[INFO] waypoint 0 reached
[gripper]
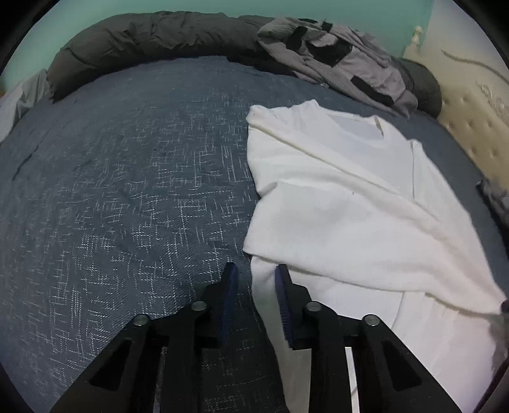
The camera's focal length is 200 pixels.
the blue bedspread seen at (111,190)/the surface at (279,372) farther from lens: The blue bedspread seen at (111,190).
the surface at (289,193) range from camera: 14 cm.
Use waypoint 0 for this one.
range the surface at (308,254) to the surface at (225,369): 9 cm.
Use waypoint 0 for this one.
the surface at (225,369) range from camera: 9 cm.
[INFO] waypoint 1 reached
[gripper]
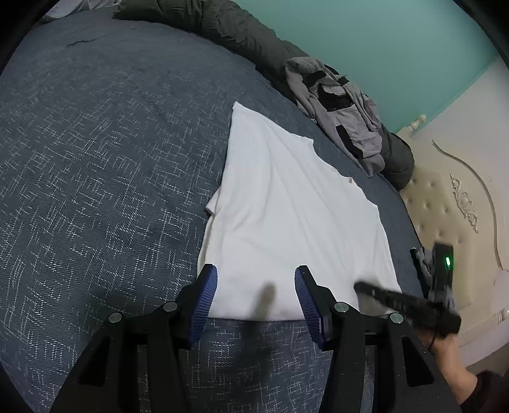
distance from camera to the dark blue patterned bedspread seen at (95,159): 11 cm.
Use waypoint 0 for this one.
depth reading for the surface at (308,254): 13 cm.
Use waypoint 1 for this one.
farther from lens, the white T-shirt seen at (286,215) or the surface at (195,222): The white T-shirt seen at (286,215).
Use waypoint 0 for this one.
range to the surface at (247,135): 22 cm.
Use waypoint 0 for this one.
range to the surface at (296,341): 6 cm.
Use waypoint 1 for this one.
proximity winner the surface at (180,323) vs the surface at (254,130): The surface at (180,323).
